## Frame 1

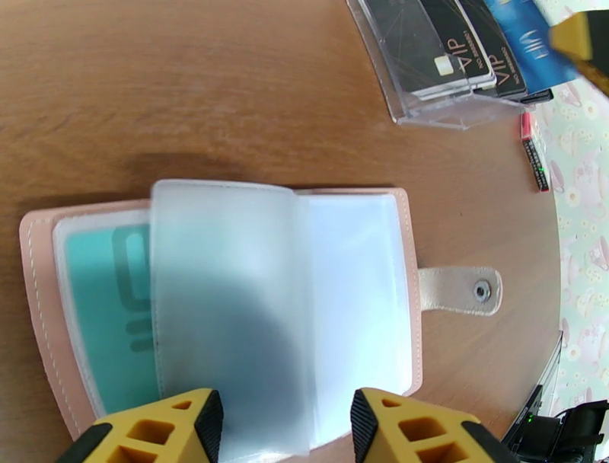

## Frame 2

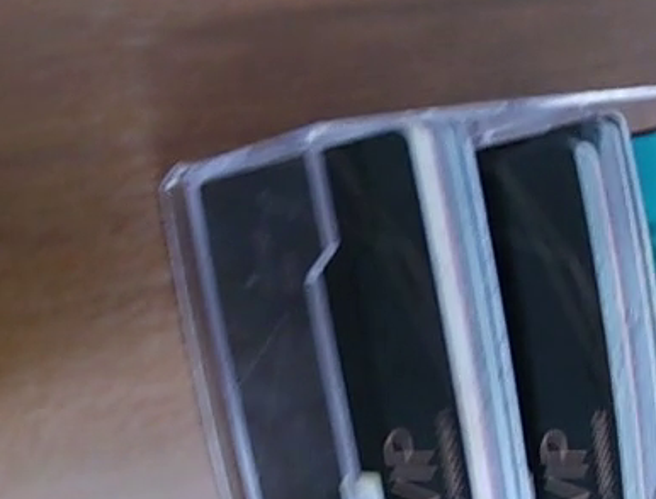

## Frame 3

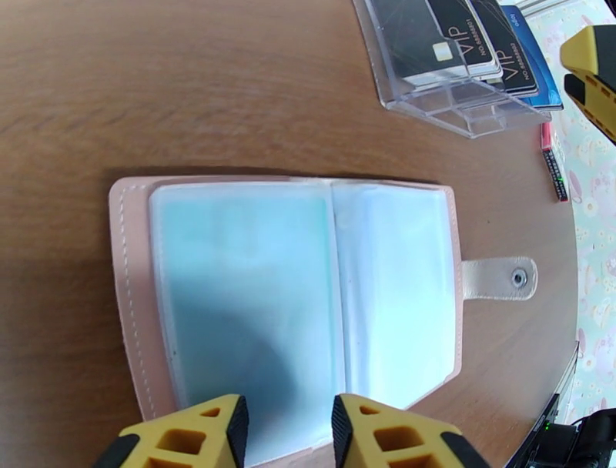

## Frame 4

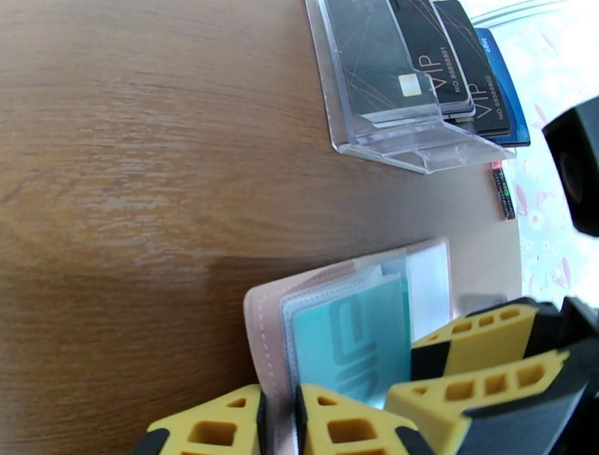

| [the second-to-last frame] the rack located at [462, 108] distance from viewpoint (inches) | 5.9 |
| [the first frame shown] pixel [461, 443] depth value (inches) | 2.0 |
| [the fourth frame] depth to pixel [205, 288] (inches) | 3.4 |
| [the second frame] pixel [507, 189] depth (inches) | 5.6 |
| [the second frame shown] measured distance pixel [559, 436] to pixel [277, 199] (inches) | 3.0 |
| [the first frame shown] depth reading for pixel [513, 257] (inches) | 9.4 |
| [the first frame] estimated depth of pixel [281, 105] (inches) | 4.7 |
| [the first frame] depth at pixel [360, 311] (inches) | 5.1 |
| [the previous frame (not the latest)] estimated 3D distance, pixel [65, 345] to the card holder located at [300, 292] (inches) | 3.1 |
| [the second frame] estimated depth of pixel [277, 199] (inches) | 5.8 |
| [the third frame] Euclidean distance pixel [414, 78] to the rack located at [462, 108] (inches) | 1.5 |
